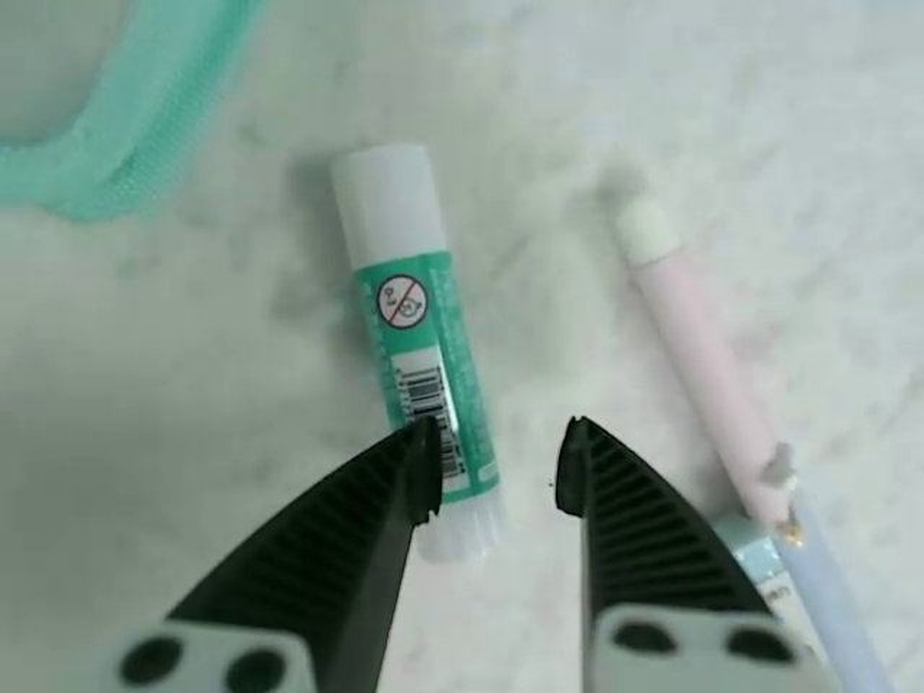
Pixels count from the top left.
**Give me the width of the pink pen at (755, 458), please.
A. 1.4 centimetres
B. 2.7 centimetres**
A

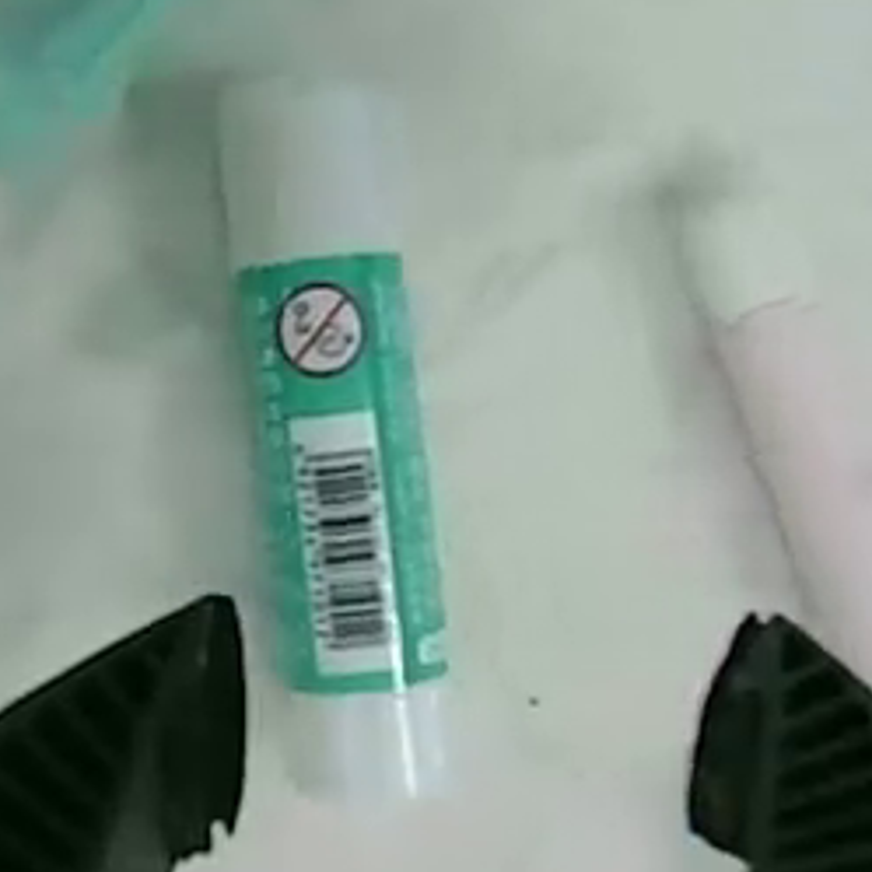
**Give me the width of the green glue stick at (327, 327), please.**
1.9 centimetres.

